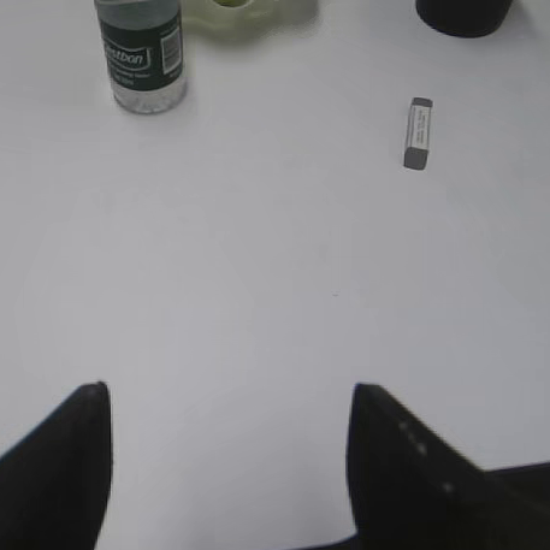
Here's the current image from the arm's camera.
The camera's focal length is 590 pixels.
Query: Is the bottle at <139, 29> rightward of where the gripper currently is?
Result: No
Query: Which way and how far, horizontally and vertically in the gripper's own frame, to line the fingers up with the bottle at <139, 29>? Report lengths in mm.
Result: 56 millimetres left, 82 millimetres up
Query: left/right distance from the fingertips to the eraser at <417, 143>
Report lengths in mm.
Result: 142 millimetres right
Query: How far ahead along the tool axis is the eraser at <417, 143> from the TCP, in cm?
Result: Approx. 34.1 centimetres
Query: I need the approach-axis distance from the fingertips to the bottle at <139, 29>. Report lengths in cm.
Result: Approx. 32.9 centimetres
